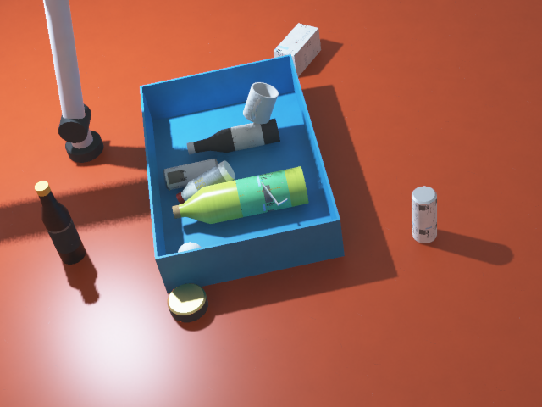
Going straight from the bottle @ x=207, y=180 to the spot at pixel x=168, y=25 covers 2.6 ft.
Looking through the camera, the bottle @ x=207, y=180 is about 6.8 ft away.
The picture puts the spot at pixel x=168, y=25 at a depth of 8.7 ft.
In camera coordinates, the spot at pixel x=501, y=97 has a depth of 7.3 ft.
